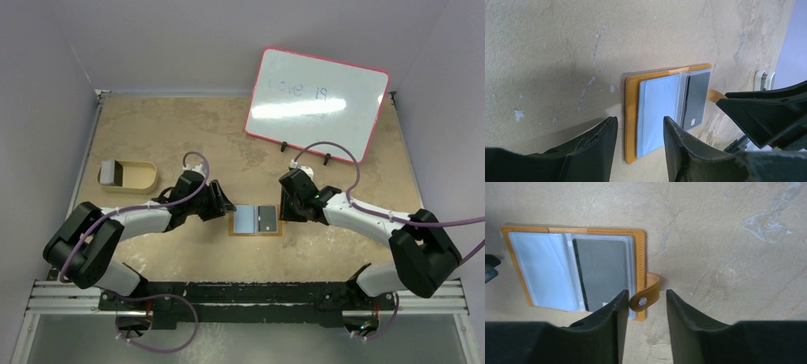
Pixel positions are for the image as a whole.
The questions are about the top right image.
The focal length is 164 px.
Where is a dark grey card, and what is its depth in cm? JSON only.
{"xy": [696, 97], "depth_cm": 23.2}
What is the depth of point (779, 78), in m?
0.57
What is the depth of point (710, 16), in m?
0.22
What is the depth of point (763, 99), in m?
0.21
